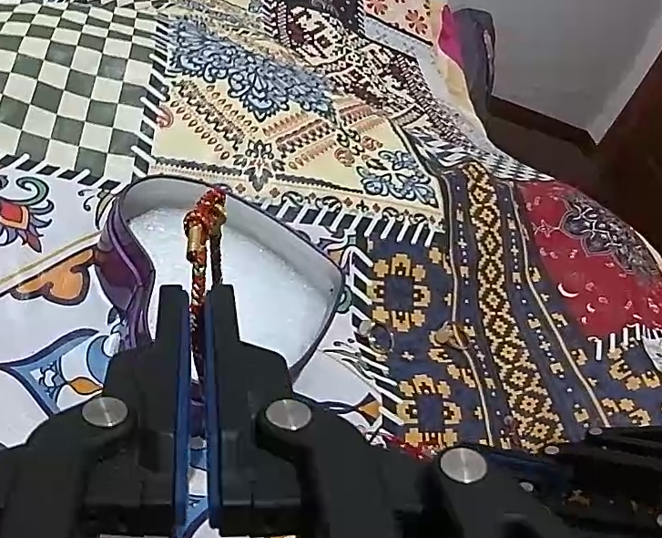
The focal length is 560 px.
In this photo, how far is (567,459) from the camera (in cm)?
23.0

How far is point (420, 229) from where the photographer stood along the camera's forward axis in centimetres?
31.6

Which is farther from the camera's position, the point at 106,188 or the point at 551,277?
the point at 551,277

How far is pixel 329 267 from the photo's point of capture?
24.6cm

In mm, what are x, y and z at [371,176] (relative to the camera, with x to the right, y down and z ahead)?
(24, -53, 321)

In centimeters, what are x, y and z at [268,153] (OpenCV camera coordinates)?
(-3.3, -6.0, 28.8)

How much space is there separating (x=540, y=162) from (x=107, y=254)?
2014 millimetres

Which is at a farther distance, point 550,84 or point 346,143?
point 550,84

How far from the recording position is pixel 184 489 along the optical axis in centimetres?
7.5

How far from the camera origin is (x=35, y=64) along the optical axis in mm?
241

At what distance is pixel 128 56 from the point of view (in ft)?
0.90

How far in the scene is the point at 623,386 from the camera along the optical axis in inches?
11.51

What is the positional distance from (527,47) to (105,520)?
208.2 centimetres

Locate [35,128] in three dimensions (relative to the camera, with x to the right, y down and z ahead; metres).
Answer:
(-0.141, -0.065, 0.236)

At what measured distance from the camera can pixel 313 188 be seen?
0.950 feet

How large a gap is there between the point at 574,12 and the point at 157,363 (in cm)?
209.4

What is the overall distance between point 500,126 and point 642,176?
613 millimetres

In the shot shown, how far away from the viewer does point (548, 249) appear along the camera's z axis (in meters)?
0.38

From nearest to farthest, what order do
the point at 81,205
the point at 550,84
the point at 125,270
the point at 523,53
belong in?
the point at 125,270 → the point at 81,205 → the point at 523,53 → the point at 550,84

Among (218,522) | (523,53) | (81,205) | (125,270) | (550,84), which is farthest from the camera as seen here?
(550,84)

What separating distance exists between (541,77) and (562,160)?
0.33m

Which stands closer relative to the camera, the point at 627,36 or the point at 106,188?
the point at 106,188

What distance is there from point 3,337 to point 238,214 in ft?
0.37
